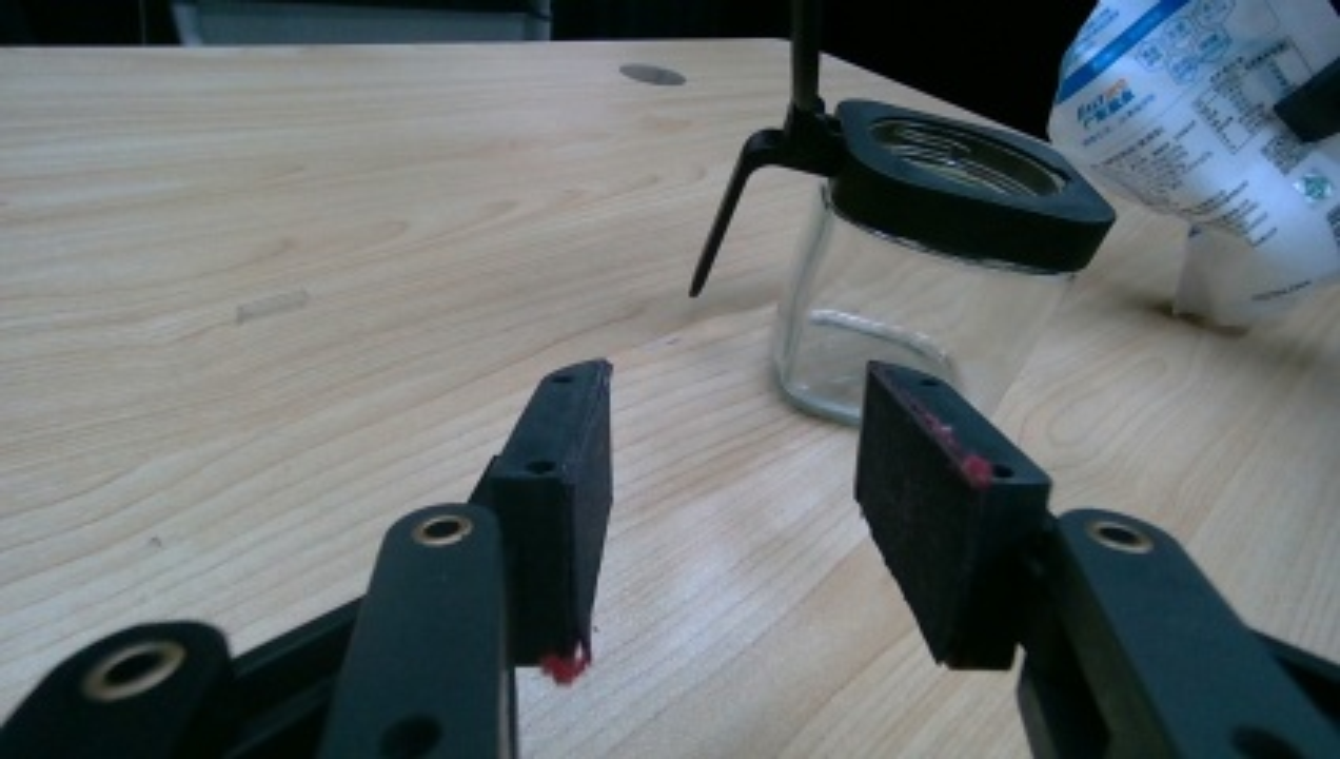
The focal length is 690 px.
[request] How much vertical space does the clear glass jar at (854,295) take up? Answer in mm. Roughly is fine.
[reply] 63
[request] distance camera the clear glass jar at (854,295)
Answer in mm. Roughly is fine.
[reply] 196
